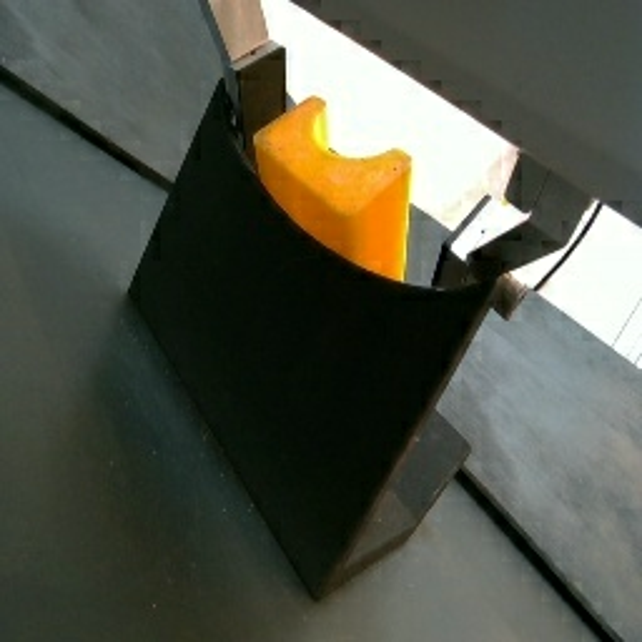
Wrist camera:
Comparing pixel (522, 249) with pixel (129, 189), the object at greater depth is pixel (129, 189).
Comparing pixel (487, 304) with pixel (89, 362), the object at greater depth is pixel (89, 362).
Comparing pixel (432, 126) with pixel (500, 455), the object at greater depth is pixel (432, 126).
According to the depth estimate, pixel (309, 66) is 0.726 m from the camera.
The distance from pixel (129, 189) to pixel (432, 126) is 0.458 m.
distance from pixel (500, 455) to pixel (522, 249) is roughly 0.247 m
